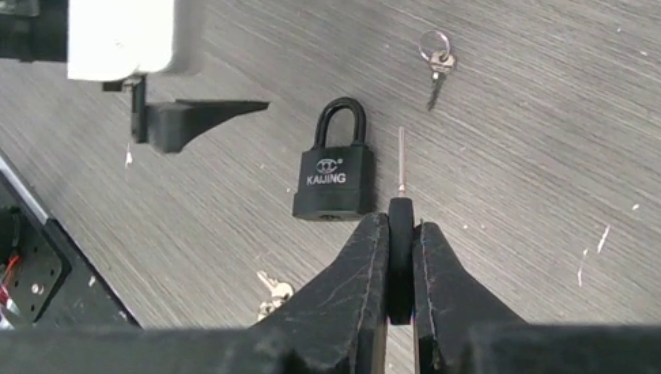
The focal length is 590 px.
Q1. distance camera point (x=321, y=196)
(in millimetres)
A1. Around 405 millimetres.

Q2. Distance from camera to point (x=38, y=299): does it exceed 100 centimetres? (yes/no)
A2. no

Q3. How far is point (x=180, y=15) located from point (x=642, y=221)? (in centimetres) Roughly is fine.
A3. About 26 centimetres.

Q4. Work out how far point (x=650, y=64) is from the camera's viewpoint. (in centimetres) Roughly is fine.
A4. Approximately 32 centimetres.

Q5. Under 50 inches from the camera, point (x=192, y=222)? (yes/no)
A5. yes

